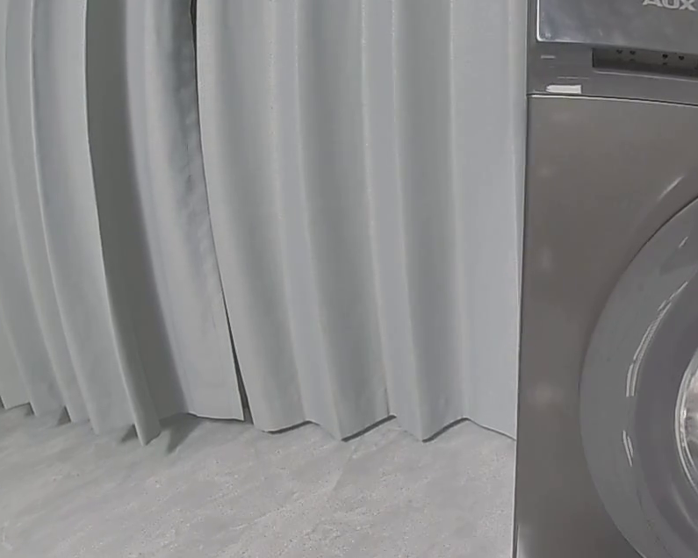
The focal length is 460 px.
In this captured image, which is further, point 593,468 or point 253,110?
point 253,110

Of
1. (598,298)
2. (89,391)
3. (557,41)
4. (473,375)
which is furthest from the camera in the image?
(89,391)

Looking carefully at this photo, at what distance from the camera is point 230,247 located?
41.43 inches

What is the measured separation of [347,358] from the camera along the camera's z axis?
1.060 meters

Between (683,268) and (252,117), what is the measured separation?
91.8cm

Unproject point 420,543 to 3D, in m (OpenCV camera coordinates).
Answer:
(0.106, 0.479, 0.746)

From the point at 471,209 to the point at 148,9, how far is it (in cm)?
81.3

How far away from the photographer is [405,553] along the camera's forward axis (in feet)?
2.389

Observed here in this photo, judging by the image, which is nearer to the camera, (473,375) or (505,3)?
(505,3)

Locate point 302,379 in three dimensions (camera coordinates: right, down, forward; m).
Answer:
(-0.120, 0.245, 1.148)

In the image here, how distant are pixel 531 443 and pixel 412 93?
0.695m

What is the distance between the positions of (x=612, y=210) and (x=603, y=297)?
78 mm

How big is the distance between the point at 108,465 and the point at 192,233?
0.629m

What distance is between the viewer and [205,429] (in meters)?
1.251

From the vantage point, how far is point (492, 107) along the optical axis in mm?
824

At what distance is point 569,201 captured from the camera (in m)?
0.345

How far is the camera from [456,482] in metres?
0.889

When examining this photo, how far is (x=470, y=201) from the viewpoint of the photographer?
0.901 metres

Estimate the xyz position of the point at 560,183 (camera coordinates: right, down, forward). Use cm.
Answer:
(16.6, -8.2, 34.5)

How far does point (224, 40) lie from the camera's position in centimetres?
95.3

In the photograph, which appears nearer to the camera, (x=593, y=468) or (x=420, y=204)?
(x=593, y=468)

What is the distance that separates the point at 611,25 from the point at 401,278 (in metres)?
0.708

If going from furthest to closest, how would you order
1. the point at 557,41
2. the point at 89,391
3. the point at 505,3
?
the point at 89,391 > the point at 505,3 > the point at 557,41
